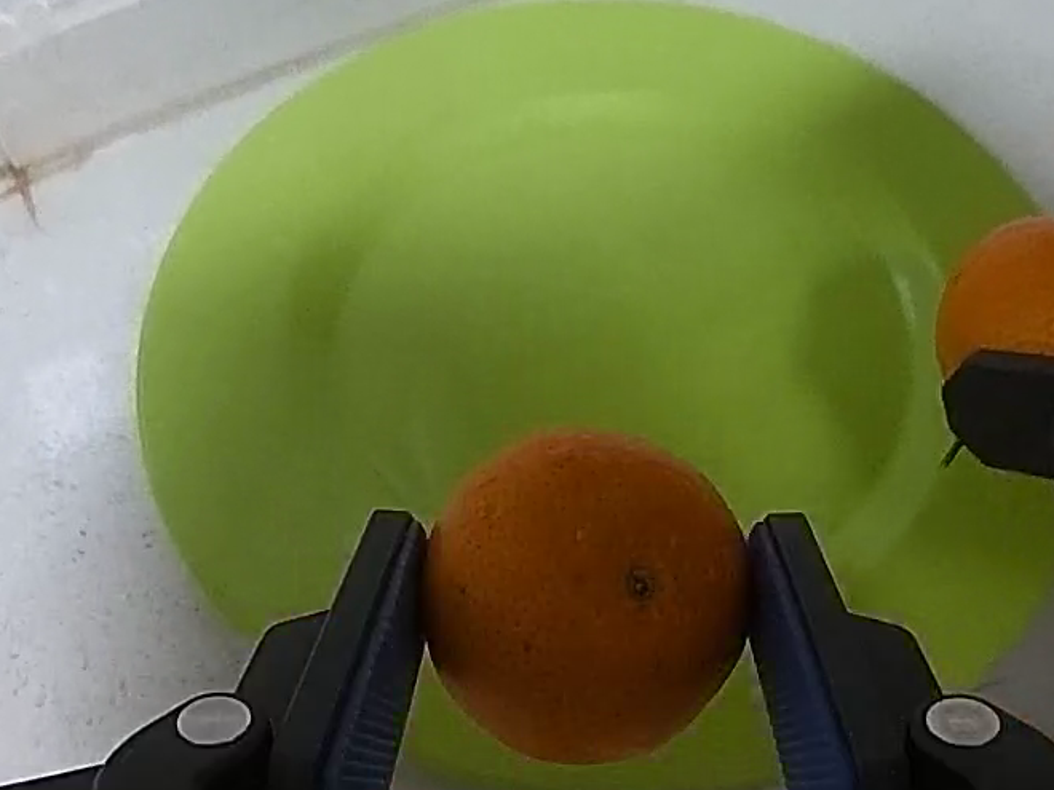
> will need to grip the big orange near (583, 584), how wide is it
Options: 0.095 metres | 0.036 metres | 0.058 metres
0.036 metres
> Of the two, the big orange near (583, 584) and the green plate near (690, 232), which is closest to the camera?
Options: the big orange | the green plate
the big orange
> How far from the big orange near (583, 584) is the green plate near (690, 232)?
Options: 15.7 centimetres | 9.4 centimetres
15.7 centimetres
